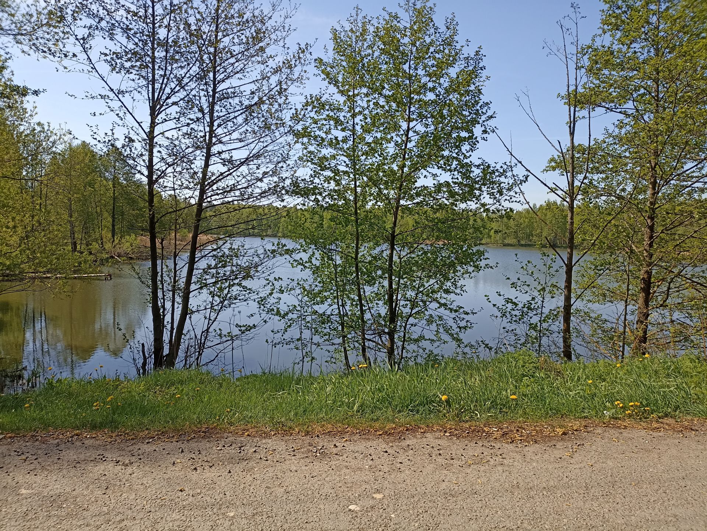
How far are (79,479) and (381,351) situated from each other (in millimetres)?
6822

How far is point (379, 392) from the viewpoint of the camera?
17.1 ft

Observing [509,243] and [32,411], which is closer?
[32,411]

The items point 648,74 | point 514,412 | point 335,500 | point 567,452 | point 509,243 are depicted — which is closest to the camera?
point 335,500

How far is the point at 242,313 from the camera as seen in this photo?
16.0m

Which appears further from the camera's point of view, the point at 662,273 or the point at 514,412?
the point at 662,273

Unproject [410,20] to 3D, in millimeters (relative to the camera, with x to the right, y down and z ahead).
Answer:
(1095, -4679, 8695)

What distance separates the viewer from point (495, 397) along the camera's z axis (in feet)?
16.5

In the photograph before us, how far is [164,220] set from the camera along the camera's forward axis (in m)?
9.08

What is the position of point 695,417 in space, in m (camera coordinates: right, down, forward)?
(3.52, 1.56, 4.68)

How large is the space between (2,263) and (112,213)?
19830 mm

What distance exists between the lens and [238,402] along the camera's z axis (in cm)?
529

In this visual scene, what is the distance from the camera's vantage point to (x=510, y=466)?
3.64 metres

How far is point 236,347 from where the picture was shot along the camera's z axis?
11688 mm

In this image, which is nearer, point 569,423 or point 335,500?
point 335,500

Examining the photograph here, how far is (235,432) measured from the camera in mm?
4422

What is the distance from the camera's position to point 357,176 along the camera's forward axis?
29.8 feet

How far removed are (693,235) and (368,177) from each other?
6.39m

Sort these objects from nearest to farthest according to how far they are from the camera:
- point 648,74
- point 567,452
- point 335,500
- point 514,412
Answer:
point 335,500, point 567,452, point 514,412, point 648,74

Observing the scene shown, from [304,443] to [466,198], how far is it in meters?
6.16

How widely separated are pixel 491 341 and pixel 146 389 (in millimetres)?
9311

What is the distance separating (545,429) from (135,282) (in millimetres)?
27760

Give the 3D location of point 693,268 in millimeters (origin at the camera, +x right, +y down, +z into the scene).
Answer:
(6588, 68, 8820)
